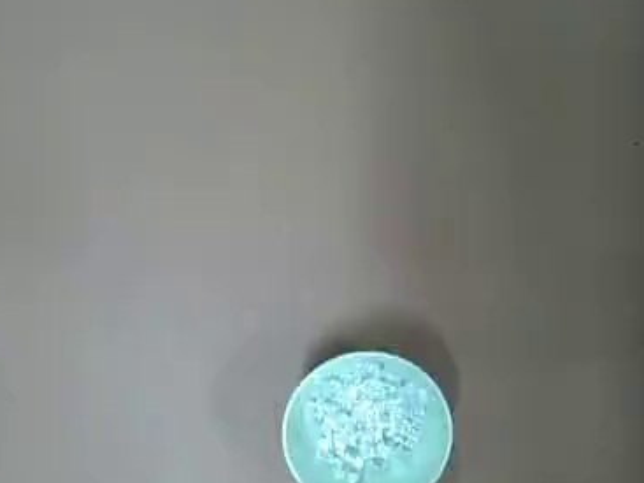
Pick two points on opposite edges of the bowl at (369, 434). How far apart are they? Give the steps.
True size ≈ 13.8 cm
Opposite edges: (281, 433), (453, 433)
Size in the image = 453 − 281 = 172 px
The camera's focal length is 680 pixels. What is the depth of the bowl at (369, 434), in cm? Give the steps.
Depth = focal length × true size / size in the image = 680 × 13.8 / 172 = 54.6 cm
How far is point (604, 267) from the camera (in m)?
0.568
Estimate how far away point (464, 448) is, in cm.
59.3
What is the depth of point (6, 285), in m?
0.575
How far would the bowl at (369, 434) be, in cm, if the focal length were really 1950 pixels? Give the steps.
Depth = focal length × true size / size in the image = 1950 × 13.8 / 172 = 156.5 cm
